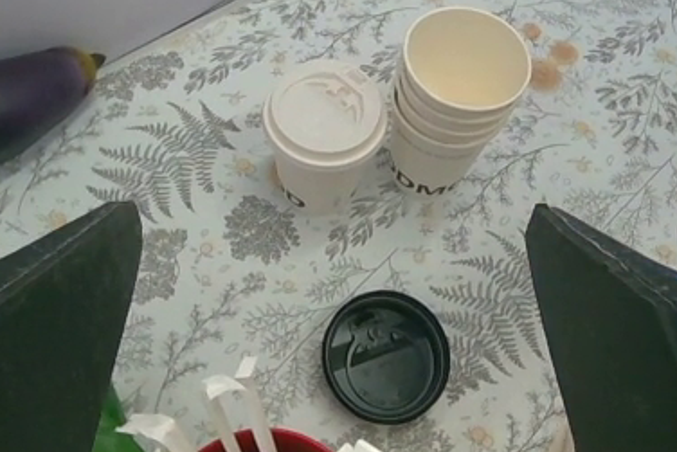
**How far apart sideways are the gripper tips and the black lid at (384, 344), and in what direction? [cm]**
3.2 centimeters right

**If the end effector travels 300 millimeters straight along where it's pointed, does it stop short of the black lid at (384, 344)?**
no

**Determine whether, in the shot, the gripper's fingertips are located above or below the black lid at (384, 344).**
above

